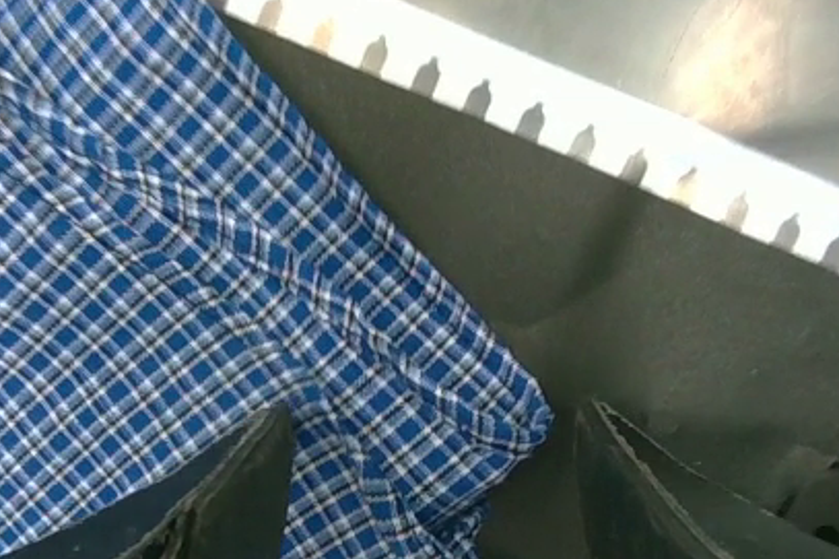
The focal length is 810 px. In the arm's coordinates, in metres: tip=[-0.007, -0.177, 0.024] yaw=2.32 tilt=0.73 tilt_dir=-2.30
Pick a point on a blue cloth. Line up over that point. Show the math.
Blue cloth: at (69, 242)
Where the gripper would land: (435, 412)
Error right in the image ≈ -0.071 m
Error up in the image ≈ 0.034 m
Image right, in the arm's axes = (cos(yaw), sin(yaw)) = (cos(2.32), sin(2.32)) = (-0.681, 0.732)
Image up, in the arm's axes = (-sin(yaw), cos(yaw)) = (-0.732, -0.681)
Move = error right * image right + error up * image up = -0.071 * (-0.681, 0.732) + 0.034 * (-0.732, -0.681) = (0.023, -0.075) m
New position = tip + move = (-0.007, -0.177) + (0.023, -0.075) = (0.016, -0.252) m
Distance to move = sqrt(0.023^2 + (-0.075)^2) = 0.078 m
Lined up already (within 0.02 m)? 0.078 >= 0.02, so no
